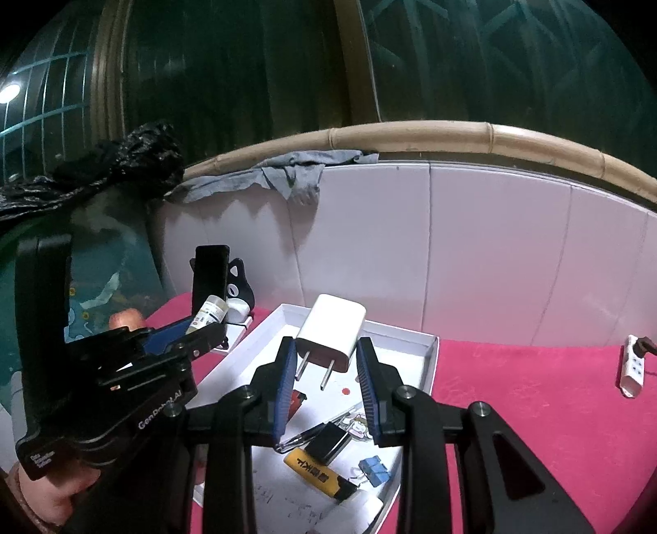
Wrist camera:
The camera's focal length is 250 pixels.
What distance separates the surface at (x=285, y=310) from the camera in cm? Tell me briefly.
Answer:
That's 41.1 centimetres.
What distance separates the blue clip at pixel (x=374, y=470) from the camera in cm? Tell me briefly.
Answer:
That's 19.0 centimetres.
What distance separates the yellow lighter at pixel (x=320, y=473) from the camera in cm? Tell me briefly.
Answer:
That's 19.3 centimetres.
What distance separates the bottle at pixel (x=212, y=312) from the camera in cm? Tell me briefly.
Answer:
That's 18.3 centimetres.
